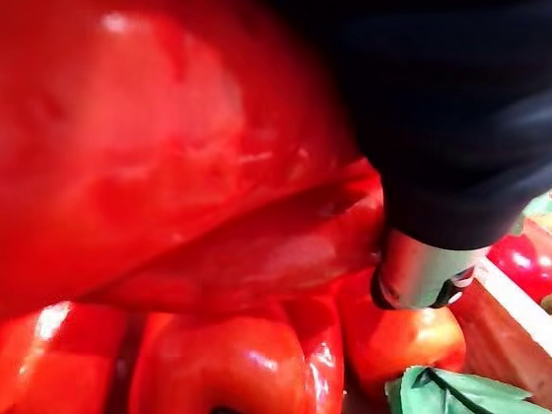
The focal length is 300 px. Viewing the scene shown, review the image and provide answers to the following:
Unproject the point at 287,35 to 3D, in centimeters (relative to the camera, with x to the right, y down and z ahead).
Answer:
(0.2, -3.3, 6.0)

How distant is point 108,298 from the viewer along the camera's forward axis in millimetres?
73

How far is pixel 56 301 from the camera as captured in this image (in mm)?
63

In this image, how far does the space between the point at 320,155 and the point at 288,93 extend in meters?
0.016

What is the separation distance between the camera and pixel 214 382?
0.079 m

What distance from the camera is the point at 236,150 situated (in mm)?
62

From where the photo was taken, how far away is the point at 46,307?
0.063 metres

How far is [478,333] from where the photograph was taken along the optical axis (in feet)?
0.382

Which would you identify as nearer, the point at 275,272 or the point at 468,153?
the point at 468,153

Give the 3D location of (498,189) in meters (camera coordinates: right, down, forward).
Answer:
(0.043, -0.003, 0.059)

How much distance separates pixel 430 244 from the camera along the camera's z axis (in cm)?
7.5

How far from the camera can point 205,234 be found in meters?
0.070

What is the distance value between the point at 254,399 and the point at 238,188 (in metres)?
0.058

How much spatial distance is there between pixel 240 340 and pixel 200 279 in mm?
23

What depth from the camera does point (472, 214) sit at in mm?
63

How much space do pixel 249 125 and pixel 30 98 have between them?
0.036 metres

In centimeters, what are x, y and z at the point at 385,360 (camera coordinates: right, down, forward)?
(4.1, 5.8, 11.0)

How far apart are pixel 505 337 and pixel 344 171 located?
9.4 cm

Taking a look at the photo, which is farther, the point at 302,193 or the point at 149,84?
the point at 302,193

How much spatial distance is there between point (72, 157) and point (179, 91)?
2.1 centimetres
